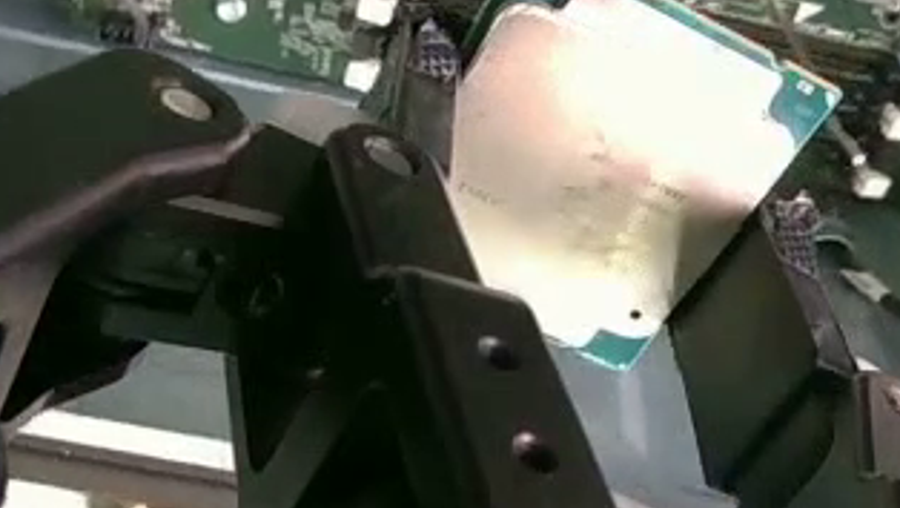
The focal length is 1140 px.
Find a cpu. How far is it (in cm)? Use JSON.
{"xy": [632, 162], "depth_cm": 14.8}
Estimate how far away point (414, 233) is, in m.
0.10
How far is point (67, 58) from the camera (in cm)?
31.1
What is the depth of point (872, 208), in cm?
34.3
